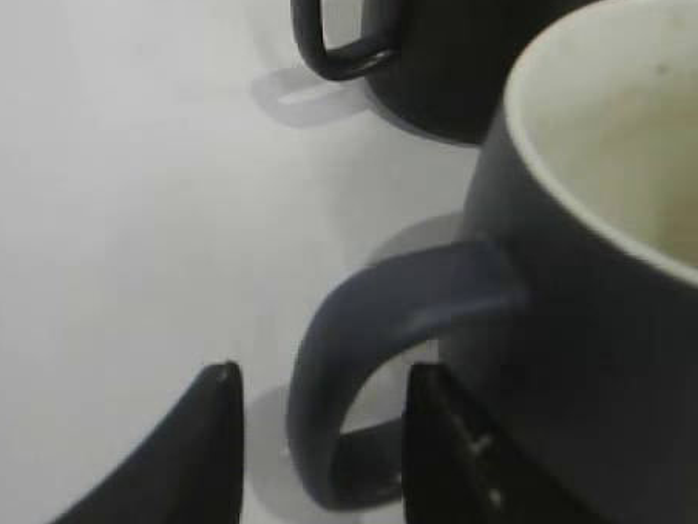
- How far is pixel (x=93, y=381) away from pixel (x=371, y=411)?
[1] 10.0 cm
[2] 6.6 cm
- 2
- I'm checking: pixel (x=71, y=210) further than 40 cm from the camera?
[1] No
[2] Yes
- 1
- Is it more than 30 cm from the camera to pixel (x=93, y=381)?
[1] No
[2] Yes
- 1
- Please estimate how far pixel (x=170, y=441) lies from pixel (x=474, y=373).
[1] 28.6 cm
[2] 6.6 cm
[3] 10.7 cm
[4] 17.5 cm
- 2
